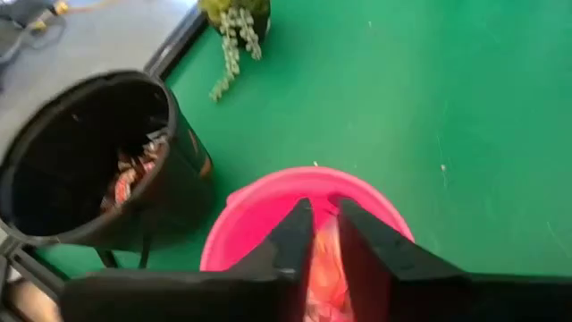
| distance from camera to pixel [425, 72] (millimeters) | 380 |
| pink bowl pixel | [259, 210] |
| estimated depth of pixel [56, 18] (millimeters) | 2387 |
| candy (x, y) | [325, 259] |
